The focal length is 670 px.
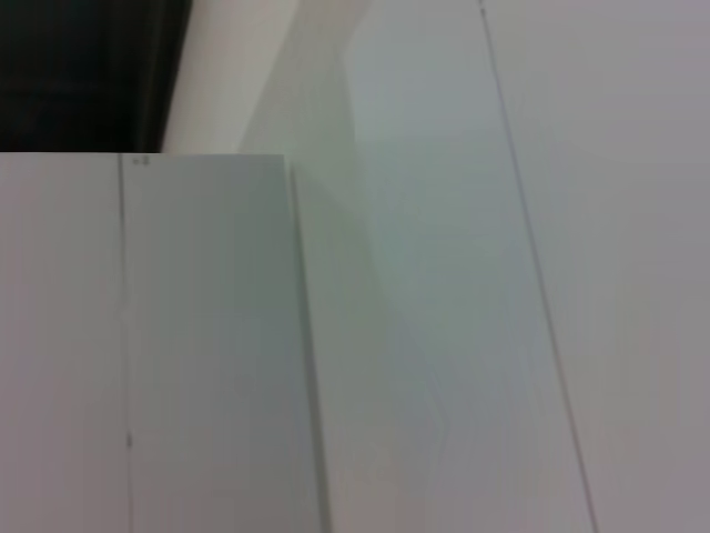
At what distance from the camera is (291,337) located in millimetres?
1318

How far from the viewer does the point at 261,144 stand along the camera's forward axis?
5.144 feet

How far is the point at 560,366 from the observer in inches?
25.58

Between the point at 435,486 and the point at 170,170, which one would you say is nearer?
the point at 435,486

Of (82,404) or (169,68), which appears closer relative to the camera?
(82,404)

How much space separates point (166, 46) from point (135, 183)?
4.573 feet

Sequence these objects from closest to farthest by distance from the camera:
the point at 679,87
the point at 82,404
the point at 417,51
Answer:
1. the point at 679,87
2. the point at 417,51
3. the point at 82,404

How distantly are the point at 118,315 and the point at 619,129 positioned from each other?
3.291 feet

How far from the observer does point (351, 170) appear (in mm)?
1079

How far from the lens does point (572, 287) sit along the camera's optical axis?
0.63m

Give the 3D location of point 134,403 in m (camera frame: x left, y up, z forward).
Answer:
(0.419, -0.248, 1.246)

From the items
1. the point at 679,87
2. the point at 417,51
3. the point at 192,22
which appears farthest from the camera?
the point at 192,22

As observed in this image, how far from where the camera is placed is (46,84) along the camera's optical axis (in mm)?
3311

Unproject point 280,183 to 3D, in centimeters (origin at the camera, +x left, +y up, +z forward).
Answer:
(17.1, 17.7, 139.7)

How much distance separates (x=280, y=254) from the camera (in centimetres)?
135.6

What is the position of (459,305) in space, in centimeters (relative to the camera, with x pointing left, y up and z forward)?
(-11.6, -4.4, 79.8)

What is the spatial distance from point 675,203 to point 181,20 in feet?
7.54

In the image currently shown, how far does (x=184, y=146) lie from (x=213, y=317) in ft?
4.63

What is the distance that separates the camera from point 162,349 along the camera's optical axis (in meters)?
1.27

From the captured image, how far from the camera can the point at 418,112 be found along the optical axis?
2.829 feet

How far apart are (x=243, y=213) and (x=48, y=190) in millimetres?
373

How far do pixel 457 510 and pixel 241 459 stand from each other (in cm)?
54.6

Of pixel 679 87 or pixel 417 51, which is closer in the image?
pixel 679 87
